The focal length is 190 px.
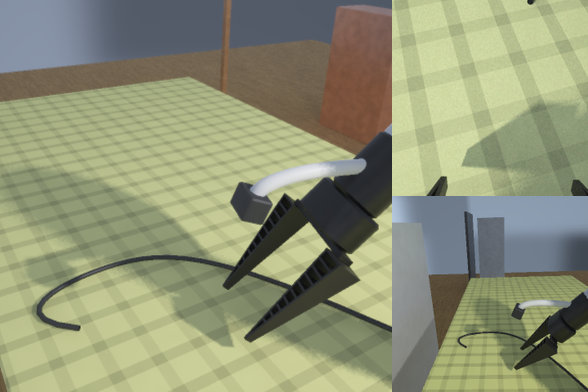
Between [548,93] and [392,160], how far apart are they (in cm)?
12.6

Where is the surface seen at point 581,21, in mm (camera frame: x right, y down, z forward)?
(86, -72, 183)

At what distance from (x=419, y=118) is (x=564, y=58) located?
0.129 metres

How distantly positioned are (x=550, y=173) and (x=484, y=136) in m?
0.053

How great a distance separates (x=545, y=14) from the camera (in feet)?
0.608

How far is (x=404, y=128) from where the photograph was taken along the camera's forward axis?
0.466 feet

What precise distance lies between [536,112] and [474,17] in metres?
0.105

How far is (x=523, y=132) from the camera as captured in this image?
0.466ft

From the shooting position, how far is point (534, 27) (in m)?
0.179

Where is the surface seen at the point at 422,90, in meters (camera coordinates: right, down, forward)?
(-0.054, -0.006, 0.154)

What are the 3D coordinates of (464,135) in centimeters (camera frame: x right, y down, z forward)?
(-1.9, 2.8, 14.1)

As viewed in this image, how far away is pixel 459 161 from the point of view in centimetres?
13.4

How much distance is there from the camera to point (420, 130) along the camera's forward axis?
142 mm

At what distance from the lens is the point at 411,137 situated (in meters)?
0.140

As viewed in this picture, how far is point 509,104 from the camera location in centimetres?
15.1

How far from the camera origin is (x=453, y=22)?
0.591ft
